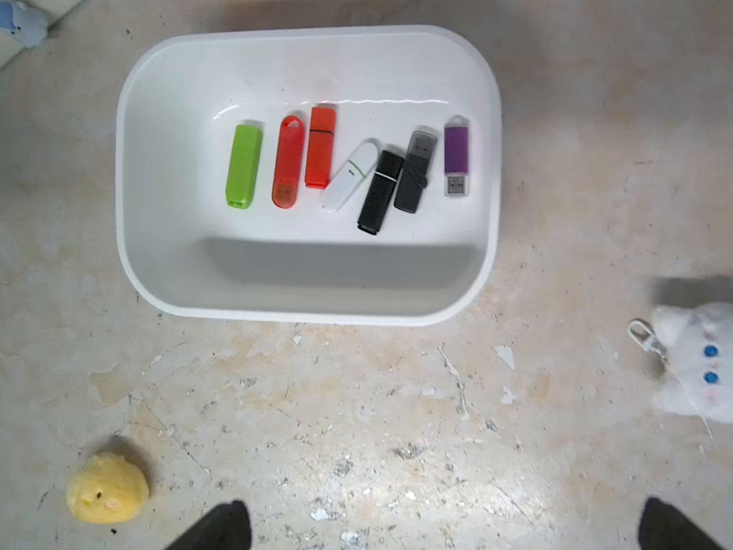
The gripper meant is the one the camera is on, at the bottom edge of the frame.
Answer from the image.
How much reach is still needed along the approach axis to get level with the purple flash drive @ x=456, y=153? Reply in plain English. -> Roughly 9 inches ahead of the tips.
Tell me which way, left or right, the TCP should go for the purple flash drive @ x=456, y=153. Reply in plain English. -> Going by the photo, right.
Which vertical adjustment, up or down in the camera picture, aims the jaws straight at the purple flash drive @ x=456, y=153? Reply in plain English. -> Up, in the camera frame.
